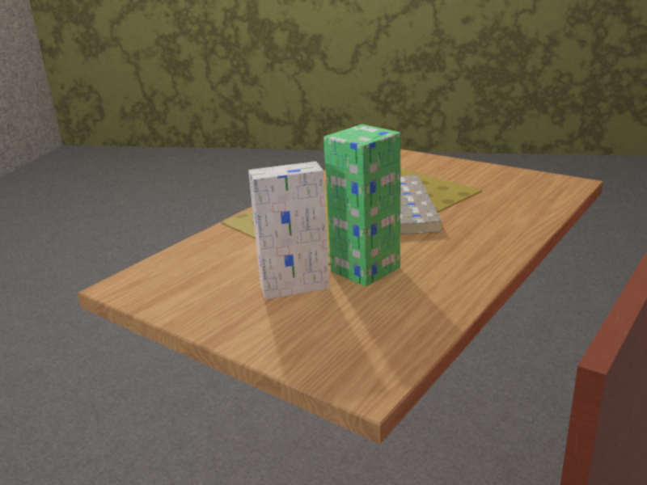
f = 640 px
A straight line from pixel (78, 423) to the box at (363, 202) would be 156 centimetres long.
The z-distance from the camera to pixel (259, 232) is 83 centimetres.
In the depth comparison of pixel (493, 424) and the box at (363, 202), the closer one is the box at (363, 202).
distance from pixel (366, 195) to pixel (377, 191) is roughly 2 centimetres
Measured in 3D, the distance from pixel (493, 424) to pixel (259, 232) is 135 centimetres.
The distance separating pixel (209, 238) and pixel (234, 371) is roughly 35 centimetres.
